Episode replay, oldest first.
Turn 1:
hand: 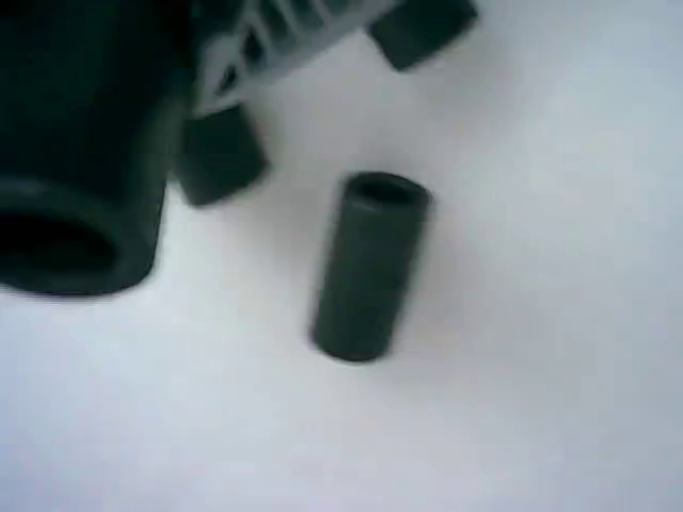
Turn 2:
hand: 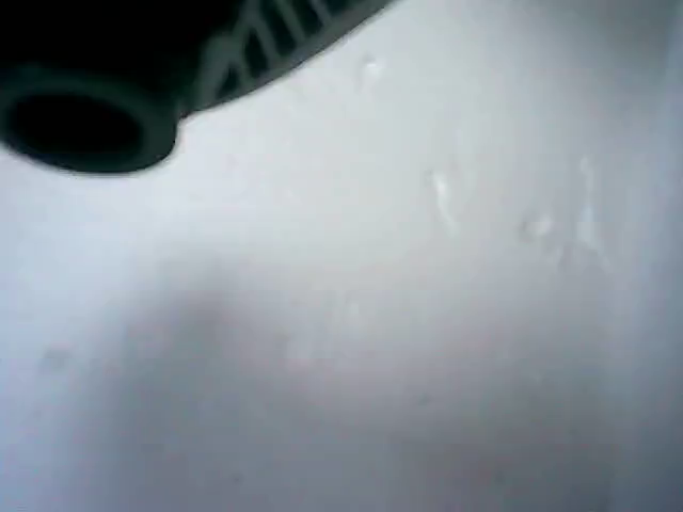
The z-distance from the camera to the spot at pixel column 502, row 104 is 18.3 centimetres.
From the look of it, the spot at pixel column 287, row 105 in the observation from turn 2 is 17.4 centimetres from the camera.
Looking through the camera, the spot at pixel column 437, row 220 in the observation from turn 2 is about 18.8 centimetres away.
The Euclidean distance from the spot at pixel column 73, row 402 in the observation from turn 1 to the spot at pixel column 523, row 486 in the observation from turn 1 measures 18.7 centimetres.
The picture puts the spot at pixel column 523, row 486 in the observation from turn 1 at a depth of 20.8 centimetres.
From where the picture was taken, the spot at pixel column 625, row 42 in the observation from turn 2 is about 18.5 centimetres away.
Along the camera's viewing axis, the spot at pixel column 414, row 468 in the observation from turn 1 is 20.2 centimetres out.
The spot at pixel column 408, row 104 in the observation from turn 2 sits 17.9 centimetres from the camera.
